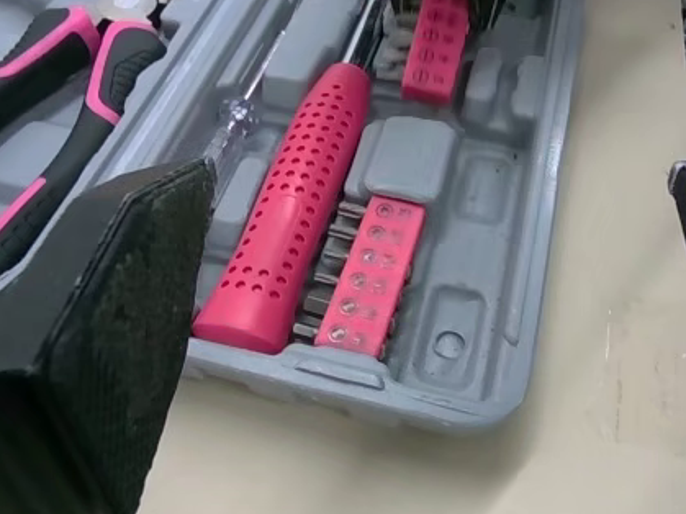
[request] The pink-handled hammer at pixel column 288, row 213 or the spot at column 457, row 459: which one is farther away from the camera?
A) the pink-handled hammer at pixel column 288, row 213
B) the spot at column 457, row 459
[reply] A) the pink-handled hammer at pixel column 288, row 213
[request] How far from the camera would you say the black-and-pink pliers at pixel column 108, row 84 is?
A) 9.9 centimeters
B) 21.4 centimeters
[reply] B) 21.4 centimeters
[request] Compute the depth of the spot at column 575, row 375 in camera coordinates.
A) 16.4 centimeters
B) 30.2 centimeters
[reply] A) 16.4 centimeters
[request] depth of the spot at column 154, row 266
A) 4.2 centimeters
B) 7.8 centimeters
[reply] B) 7.8 centimeters
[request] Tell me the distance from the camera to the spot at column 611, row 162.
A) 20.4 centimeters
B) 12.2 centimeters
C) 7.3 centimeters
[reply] A) 20.4 centimeters
